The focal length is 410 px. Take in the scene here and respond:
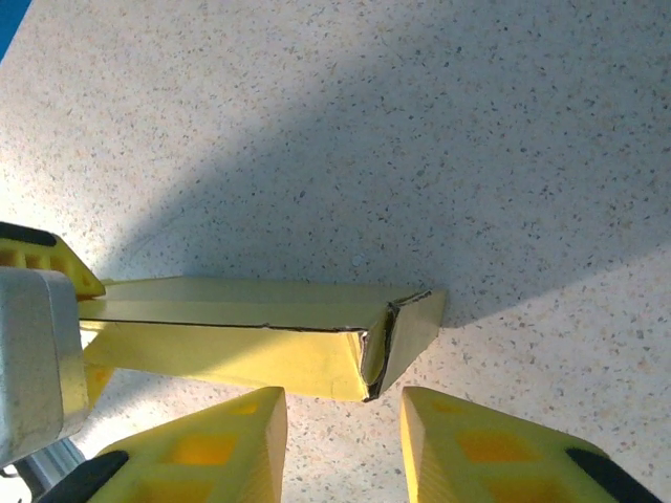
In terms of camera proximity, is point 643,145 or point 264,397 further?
point 643,145

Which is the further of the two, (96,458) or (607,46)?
(607,46)

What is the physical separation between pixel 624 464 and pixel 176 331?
0.24 meters

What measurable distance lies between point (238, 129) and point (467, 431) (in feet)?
0.99

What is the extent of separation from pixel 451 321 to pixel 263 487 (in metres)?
0.20

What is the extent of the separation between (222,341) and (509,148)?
204 mm

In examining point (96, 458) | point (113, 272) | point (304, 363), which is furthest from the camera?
point (113, 272)

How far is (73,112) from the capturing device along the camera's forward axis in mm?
392

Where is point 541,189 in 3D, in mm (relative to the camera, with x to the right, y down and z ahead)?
(122, -40, 243)

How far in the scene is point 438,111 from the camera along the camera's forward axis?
0.27 m

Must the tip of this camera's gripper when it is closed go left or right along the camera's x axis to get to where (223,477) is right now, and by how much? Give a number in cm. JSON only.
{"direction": "left", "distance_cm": 1.8}

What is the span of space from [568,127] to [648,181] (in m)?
0.05

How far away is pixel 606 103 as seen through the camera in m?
0.23

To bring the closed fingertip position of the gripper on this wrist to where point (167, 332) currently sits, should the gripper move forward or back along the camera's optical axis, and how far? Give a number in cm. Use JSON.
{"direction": "forward", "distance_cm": 6.3}

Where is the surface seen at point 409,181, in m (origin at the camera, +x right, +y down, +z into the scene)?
(0.048, -0.049, 0.272)

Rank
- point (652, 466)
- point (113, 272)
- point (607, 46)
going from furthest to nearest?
point (113, 272) → point (607, 46) → point (652, 466)

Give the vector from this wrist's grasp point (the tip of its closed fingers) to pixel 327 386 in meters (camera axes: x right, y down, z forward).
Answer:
(-0.004, 0.008, 0.042)

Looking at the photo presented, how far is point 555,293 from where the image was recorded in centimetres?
23.6

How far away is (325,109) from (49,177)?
11.45 inches

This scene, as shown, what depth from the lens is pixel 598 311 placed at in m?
0.23

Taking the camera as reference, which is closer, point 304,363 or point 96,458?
point 96,458

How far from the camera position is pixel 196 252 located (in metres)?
0.33

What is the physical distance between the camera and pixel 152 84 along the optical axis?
35.9cm

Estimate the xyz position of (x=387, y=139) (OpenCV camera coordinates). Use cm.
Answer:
(3.4, -7.9, 27.9)

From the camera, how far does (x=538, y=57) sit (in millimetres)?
249

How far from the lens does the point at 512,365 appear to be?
0.24 metres

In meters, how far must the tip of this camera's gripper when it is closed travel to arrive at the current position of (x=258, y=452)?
0.03
